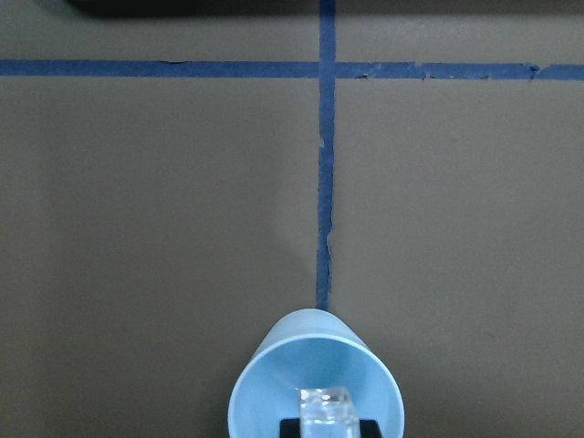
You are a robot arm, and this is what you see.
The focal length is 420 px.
### Camera-to-spot at pixel (259, 271) range?
10.4 in

### Depth to the spot at pixel (37, 167), please.
10.2 in

### Estimate how far from the lens the spot at pixel (164, 115) is.
10.2 in

